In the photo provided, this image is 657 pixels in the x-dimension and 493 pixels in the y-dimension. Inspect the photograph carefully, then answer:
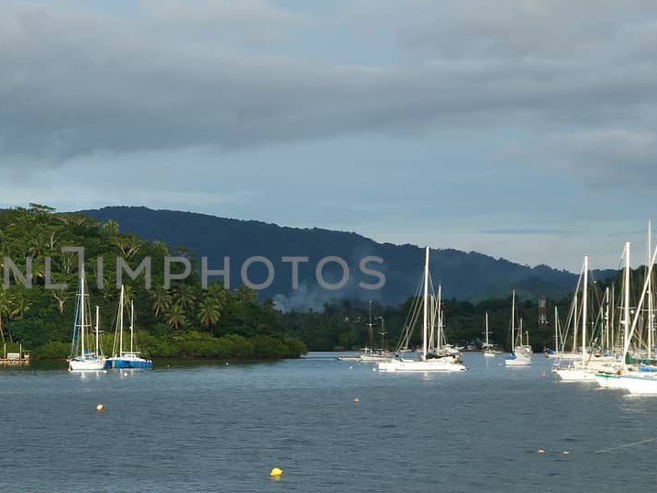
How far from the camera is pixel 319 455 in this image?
72865mm

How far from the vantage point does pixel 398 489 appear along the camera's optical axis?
5701 centimetres

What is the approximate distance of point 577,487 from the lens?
59.2 m

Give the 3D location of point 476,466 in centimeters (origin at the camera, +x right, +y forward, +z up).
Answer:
(685, 6721, -1028)

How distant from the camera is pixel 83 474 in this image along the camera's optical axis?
195 ft

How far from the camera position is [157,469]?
62.5 m

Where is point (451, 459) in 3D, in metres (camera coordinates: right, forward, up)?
(6.03, 70.95, -10.51)

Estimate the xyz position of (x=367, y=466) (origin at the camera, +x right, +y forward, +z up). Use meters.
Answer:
(1.80, 66.96, -10.33)

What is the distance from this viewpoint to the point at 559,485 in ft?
196

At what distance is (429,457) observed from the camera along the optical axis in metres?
71.8

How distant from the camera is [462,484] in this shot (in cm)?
5926

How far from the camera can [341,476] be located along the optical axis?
6211 centimetres
